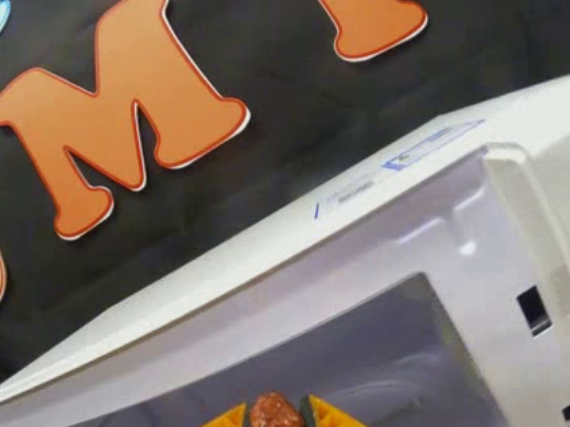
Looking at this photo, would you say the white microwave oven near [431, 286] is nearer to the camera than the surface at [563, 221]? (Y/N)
N

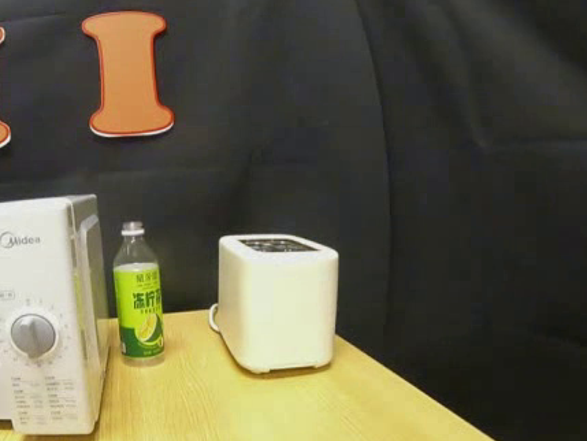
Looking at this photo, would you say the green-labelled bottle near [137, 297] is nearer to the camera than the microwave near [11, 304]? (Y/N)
N

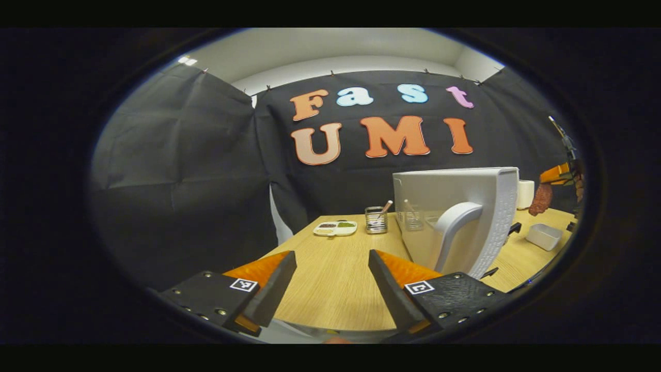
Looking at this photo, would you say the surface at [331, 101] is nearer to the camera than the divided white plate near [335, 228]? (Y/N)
N

